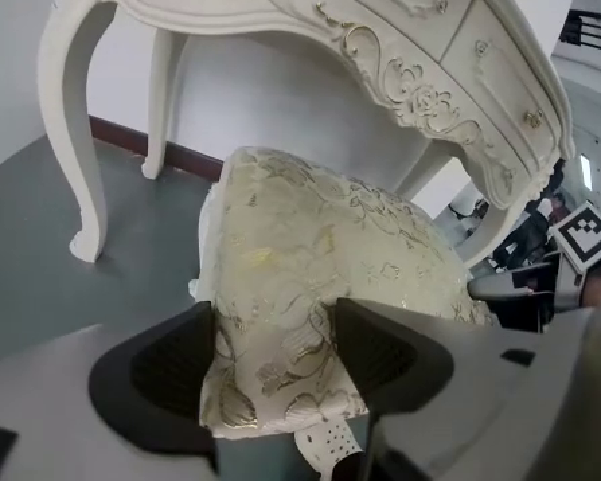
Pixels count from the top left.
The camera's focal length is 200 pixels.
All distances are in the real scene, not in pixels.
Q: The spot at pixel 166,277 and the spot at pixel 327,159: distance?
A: 0.659 metres
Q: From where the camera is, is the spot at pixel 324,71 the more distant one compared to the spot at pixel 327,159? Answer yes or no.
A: No
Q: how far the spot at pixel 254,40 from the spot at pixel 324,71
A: 0.234 metres
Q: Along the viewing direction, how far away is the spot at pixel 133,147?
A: 0.597 metres
